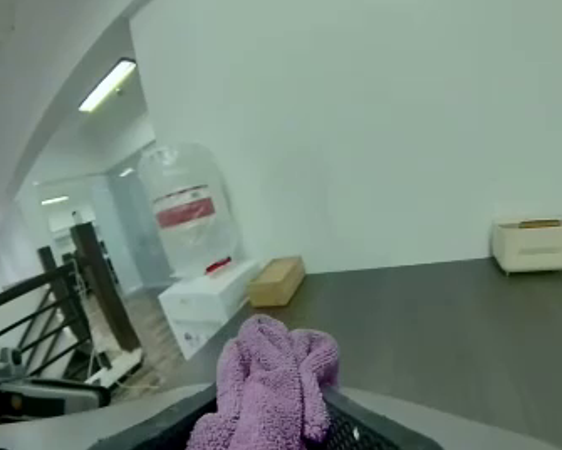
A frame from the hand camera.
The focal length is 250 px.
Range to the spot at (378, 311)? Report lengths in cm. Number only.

56.7

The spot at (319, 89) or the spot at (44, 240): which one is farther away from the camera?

spot at (44, 240)

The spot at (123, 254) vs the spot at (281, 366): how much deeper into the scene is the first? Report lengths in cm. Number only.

402.6

